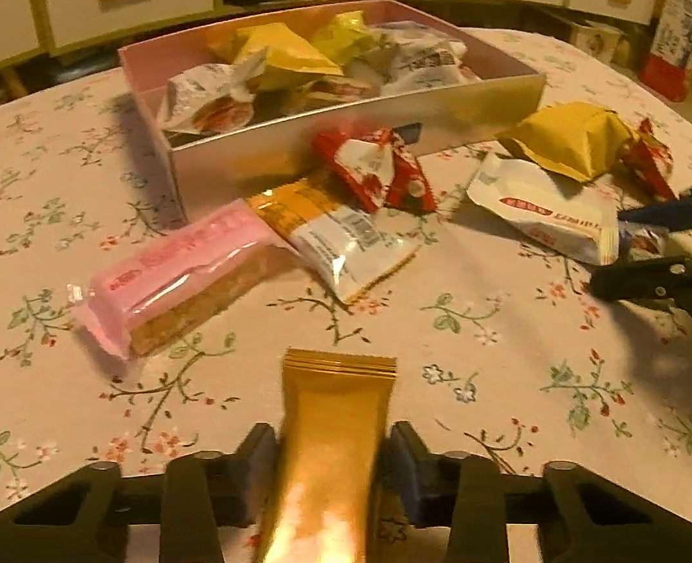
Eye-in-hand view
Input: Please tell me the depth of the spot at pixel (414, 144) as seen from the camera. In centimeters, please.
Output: Roughly 27.6 cm.
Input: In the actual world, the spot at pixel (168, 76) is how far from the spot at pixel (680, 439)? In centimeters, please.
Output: It comes to 41.8 cm.
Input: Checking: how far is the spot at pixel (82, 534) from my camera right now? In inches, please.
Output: 2.4 in, roughly.
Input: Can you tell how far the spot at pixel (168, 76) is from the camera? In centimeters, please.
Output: Its depth is about 35.4 cm.
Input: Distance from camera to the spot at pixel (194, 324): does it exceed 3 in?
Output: Yes.
